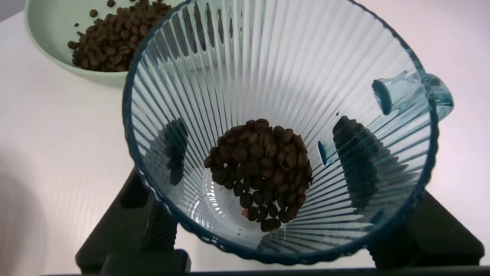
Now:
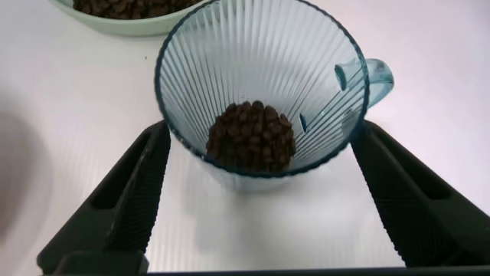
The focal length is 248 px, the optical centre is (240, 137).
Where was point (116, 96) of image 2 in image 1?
[114, 148]
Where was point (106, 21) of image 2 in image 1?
[103, 74]
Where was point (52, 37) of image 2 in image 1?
[52, 92]
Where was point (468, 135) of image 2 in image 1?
out of view
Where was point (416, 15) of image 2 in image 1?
[415, 40]
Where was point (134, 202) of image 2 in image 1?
on the gripper
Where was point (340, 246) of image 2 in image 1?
out of view
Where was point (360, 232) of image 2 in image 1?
out of view
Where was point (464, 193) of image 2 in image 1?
out of view
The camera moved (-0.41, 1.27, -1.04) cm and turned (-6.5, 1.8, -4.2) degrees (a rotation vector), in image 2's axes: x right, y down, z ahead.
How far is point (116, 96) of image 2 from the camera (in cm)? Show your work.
Match in image 1: (114, 148)
Lens distortion: small
Corrected for the turn = (114, 148) rotated by (6.5, -1.8, 4.2) degrees = (104, 110)
Disparity in y = 110 − 96 = 14 px
Pixels from centre = 110 − 137 = -27 px
Depth = (focal length × move down − pixels from centre × move ahead) ÷ disparity = (248 × 1.27 − (-27) × (-1.04)) ÷ 14 = (314.96 − 28.08) ÷ 14 = 286.88 ÷ 14 = 20.5 cm
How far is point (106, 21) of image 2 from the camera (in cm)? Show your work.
Match in image 1: (103, 74)
Lens distortion: small
Corrected for the turn = (103, 74) rotated by (6.5, -1.8, 4.2) degrees = (93, 31)
Disparity in x = 93 − 106 = -13 px
Pixels from centre = 93 − 240 = -147 px
Depth = (focal length × move right − pixels from centre × move ahead) ÷ disparity = (248 × (-0.41) − (-147) × (-1.04)) ÷ (-13) = (-101.68 − 152.88) ÷ (-13) = -254.56 ÷ (-13) = 19.6 cm
